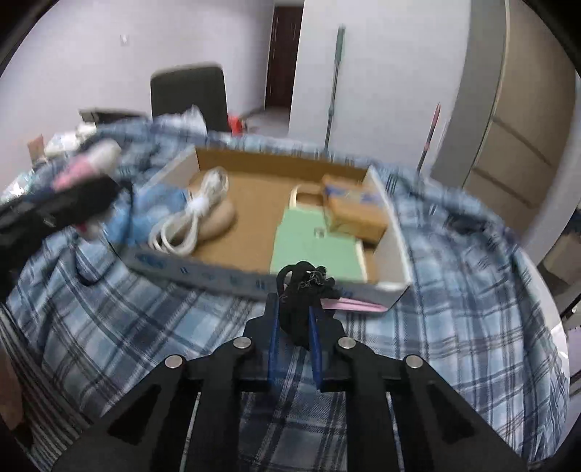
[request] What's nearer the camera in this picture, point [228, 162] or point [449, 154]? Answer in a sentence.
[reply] The closer one is point [228, 162].
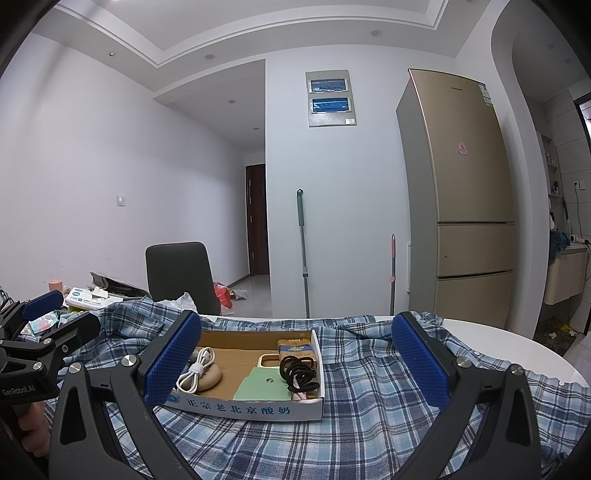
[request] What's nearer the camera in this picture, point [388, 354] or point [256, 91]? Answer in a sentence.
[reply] The closer one is point [388, 354].
